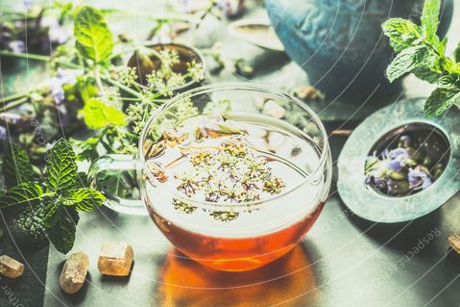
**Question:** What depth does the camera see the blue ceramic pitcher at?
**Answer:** 28.7 inches

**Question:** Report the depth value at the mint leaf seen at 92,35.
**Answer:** 29.5 inches

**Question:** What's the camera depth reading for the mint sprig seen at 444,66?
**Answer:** 27.1 inches

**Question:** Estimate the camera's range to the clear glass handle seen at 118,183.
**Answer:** 27.8 inches

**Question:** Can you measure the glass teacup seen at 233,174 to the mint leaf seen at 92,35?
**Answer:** 5.1 inches

